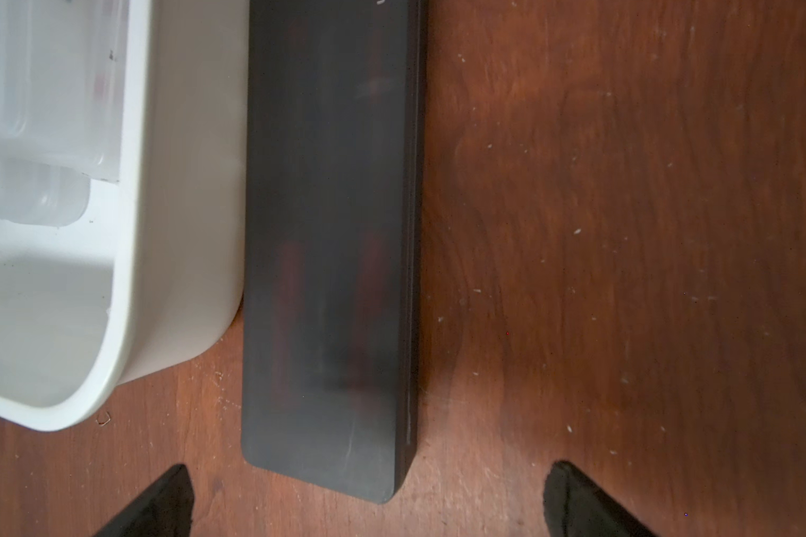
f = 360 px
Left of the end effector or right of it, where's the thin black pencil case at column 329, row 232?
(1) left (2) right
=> 1
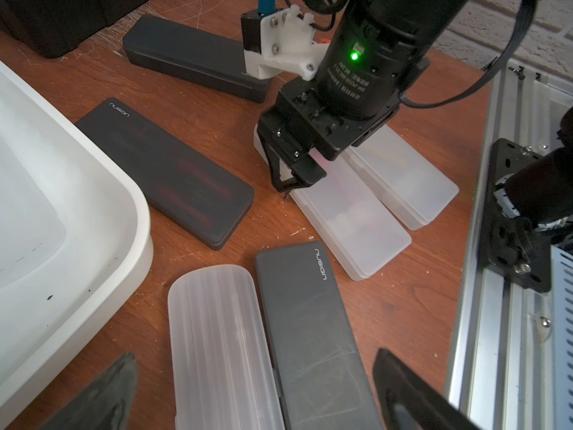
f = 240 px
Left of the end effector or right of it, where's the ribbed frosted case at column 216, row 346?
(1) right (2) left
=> 2
